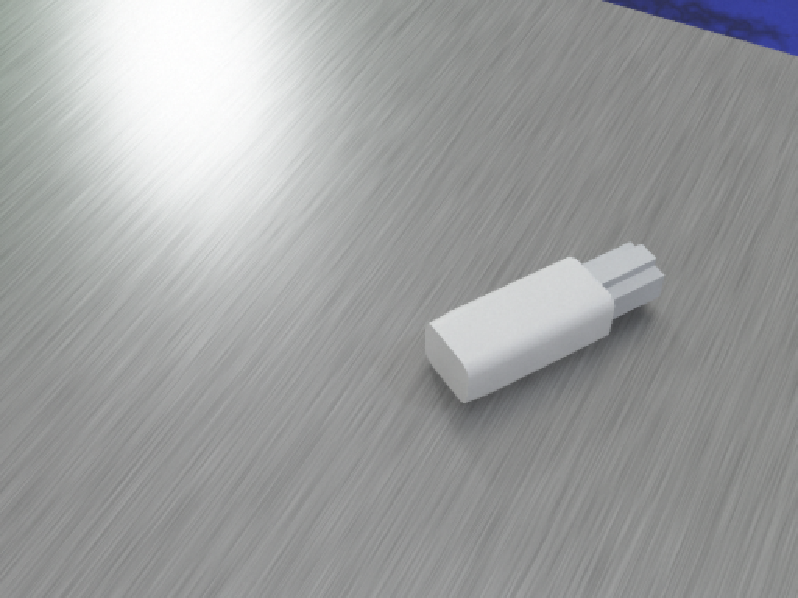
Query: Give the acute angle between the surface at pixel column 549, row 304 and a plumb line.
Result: Approx. 90°
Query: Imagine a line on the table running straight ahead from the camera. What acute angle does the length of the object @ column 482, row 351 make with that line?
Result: Approx. 59°
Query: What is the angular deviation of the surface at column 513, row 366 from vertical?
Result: Approx. 1°
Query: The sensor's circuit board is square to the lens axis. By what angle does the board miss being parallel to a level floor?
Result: Approx. 42°
